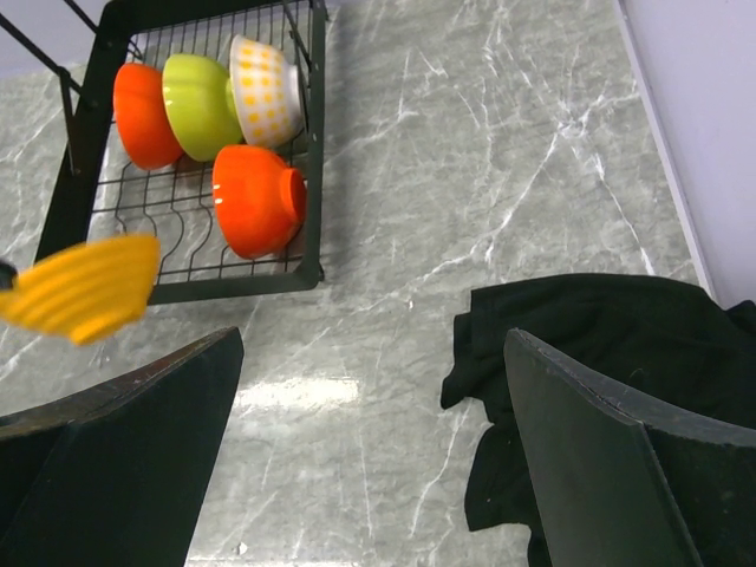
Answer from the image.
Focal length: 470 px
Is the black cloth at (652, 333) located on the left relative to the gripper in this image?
No.

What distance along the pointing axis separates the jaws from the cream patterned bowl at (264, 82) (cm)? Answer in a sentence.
To be level with the cream patterned bowl at (264, 82), the gripper must still advance 34.7 cm.

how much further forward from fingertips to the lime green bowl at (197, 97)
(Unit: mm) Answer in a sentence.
Along the tool axis, the lime green bowl at (197, 97) sits beyond the tool tip by 352 mm.

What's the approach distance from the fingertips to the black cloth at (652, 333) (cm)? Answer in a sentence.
The approach depth from the fingertips to the black cloth at (652, 333) is about 12.7 cm.

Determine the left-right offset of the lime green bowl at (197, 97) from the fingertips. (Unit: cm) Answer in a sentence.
Centering the tool tip on the lime green bowl at (197, 97) calls for a sideways translation of 18.6 cm to the left.

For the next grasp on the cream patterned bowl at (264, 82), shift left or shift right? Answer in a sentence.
Relative to the end effector, the cream patterned bowl at (264, 82) falls on the left.

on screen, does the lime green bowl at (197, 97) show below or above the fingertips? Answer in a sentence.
The lime green bowl at (197, 97) appears above the fingertips in the 2D image.

